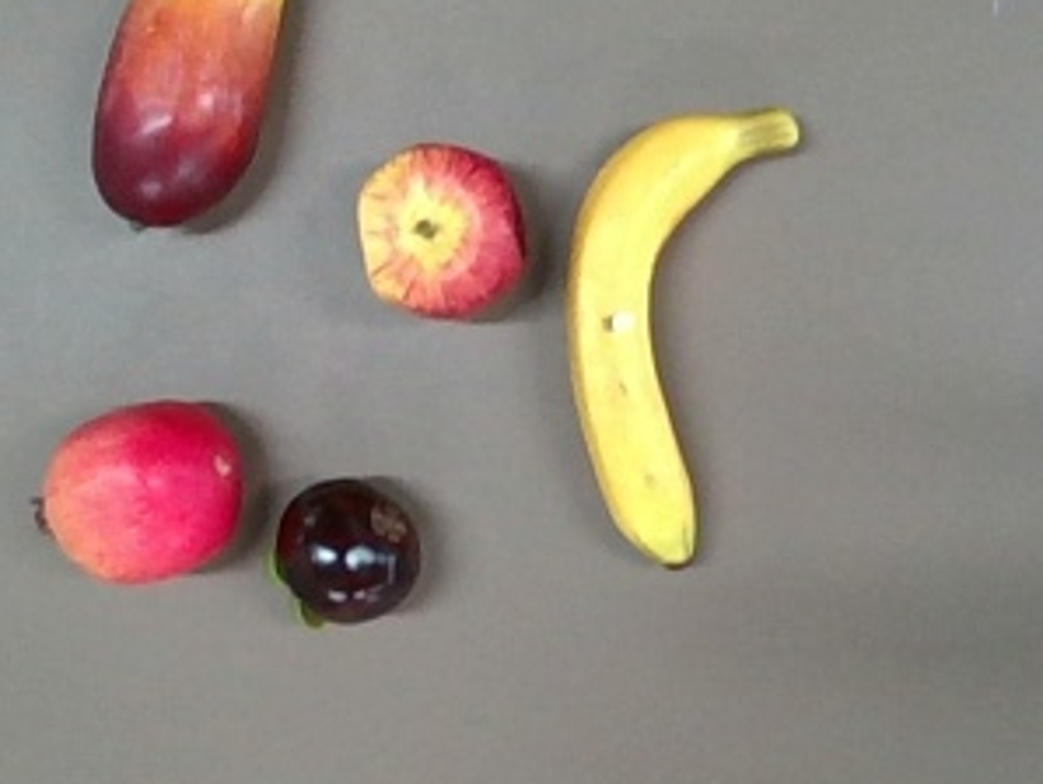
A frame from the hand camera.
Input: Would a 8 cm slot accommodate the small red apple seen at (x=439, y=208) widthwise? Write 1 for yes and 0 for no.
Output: 1
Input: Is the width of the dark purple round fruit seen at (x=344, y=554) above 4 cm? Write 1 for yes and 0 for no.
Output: 1
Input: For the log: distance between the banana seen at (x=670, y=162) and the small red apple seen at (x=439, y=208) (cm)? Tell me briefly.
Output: Roughly 9.5 cm in a straight line.
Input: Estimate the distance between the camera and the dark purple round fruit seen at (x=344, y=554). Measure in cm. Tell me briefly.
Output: The depth is 54.8 cm.
